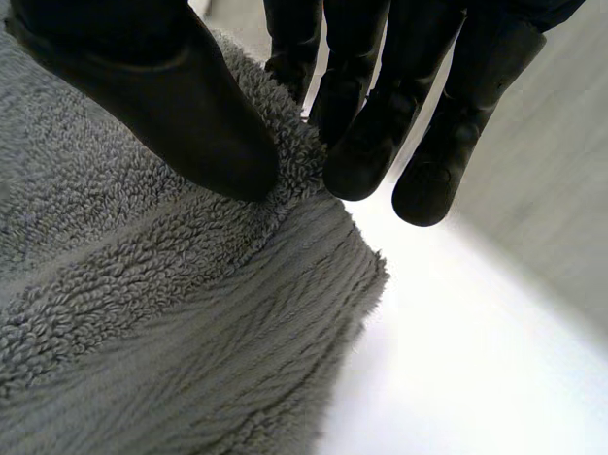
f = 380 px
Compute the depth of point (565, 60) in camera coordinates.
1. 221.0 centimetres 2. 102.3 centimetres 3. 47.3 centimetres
3
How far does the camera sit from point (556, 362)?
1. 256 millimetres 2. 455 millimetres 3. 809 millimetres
2
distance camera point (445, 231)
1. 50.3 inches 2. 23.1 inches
2
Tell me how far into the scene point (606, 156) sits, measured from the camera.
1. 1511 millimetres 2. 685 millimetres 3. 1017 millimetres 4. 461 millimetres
4
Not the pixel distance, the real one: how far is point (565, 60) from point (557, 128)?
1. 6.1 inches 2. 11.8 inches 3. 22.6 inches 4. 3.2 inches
4
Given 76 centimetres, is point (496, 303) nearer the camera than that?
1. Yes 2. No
1
